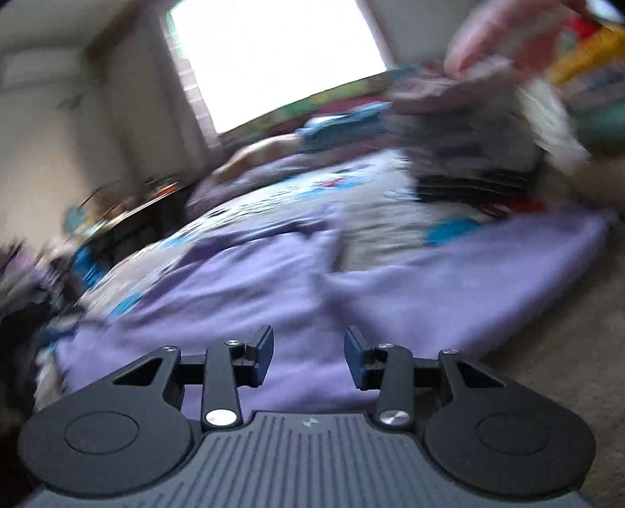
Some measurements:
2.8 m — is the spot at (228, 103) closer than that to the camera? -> yes
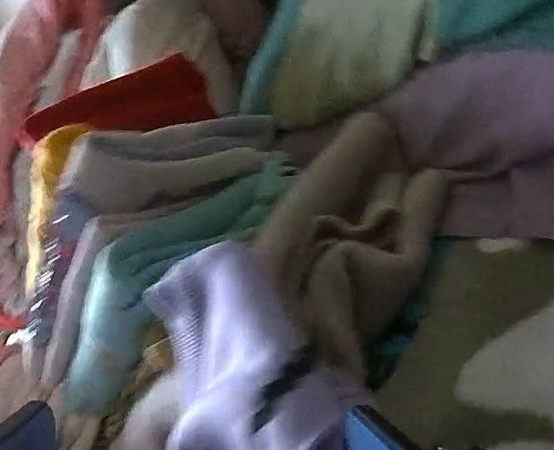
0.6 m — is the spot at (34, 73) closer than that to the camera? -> no
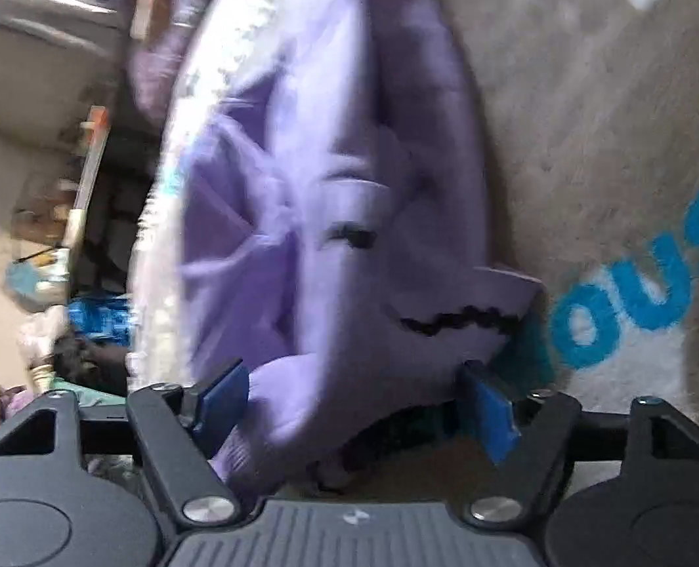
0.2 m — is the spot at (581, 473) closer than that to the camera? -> yes
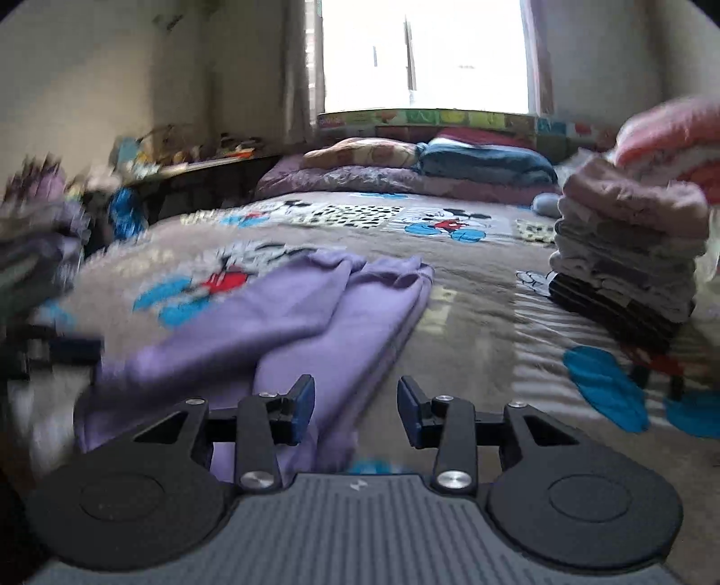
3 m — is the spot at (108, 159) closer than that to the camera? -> yes
